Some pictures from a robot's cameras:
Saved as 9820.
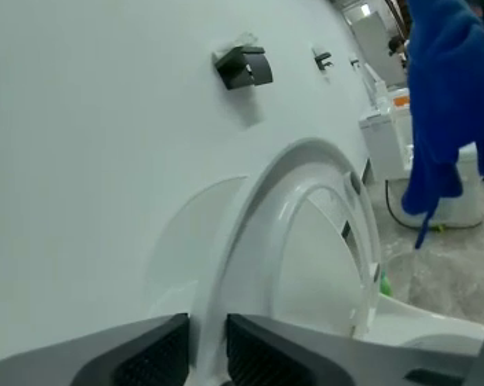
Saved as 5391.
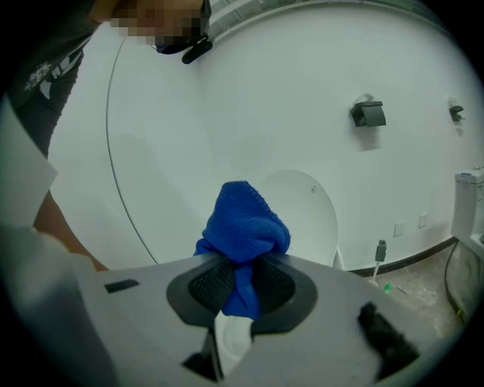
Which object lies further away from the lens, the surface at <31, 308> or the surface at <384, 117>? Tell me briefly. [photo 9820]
The surface at <384, 117> lies farther out.

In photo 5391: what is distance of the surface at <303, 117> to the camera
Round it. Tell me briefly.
Somewhere near 23 inches.

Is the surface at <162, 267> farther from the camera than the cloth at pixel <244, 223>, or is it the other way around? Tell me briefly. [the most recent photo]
Farther: the cloth at pixel <244, 223>

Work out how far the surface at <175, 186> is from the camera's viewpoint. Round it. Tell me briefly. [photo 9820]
19 inches.

